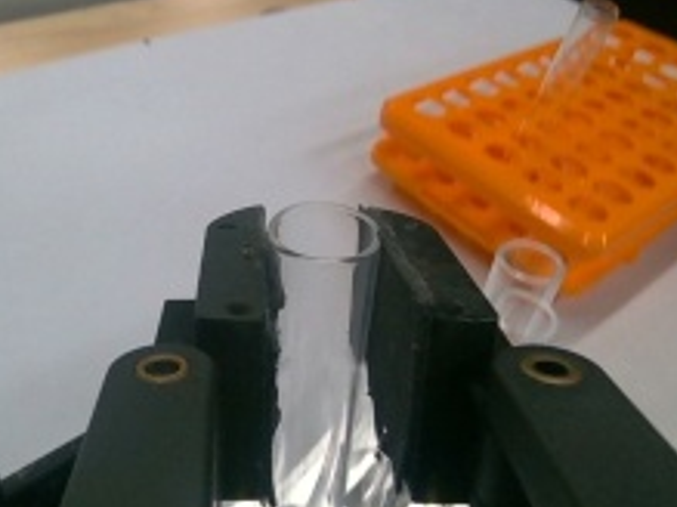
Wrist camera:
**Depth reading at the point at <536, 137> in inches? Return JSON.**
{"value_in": 13.2}

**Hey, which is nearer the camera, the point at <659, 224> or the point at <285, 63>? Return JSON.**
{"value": "point at <659, 224>"}

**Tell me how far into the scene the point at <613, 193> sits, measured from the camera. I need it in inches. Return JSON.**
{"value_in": 12.6}

